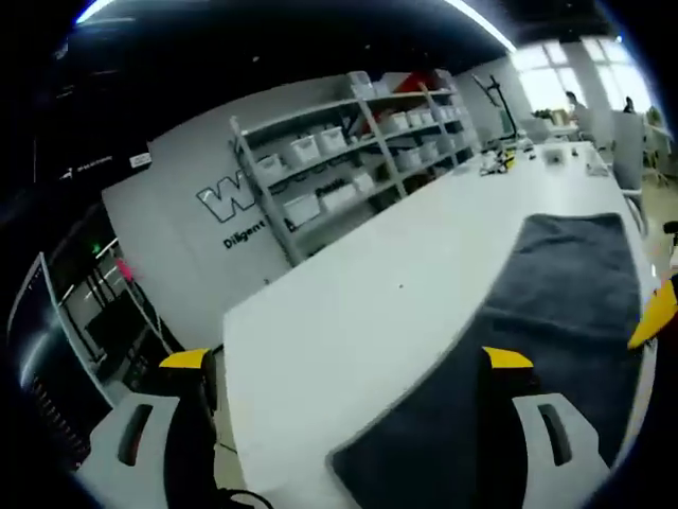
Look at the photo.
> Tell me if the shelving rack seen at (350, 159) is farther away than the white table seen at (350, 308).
yes
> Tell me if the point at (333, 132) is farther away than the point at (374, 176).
no
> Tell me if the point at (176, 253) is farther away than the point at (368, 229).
yes
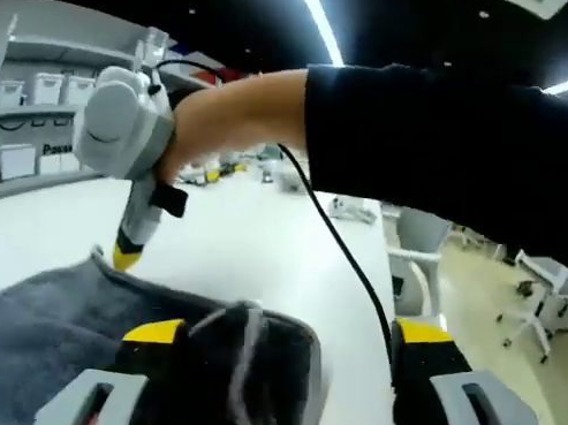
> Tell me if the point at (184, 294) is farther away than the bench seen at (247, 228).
no
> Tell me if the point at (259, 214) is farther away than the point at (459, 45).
no
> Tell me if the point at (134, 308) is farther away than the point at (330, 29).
no
